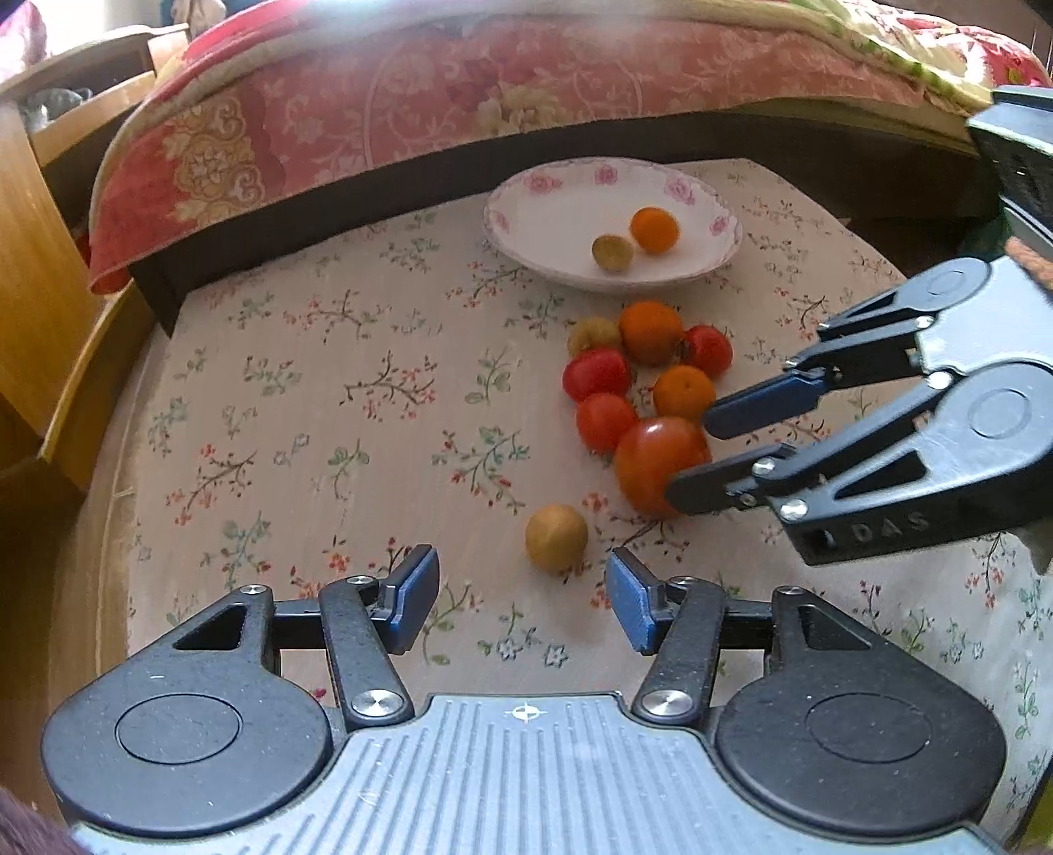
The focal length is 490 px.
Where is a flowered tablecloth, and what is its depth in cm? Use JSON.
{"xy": [316, 367], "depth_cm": 27.9}
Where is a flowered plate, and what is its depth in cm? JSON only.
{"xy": [526, 196], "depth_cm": 34.8}
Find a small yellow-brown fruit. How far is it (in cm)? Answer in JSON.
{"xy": [557, 537], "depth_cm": 19.0}
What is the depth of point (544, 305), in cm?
30.1
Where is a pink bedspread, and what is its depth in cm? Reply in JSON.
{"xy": [421, 106], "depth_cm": 32.3}
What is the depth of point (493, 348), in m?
0.280
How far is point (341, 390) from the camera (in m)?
0.267
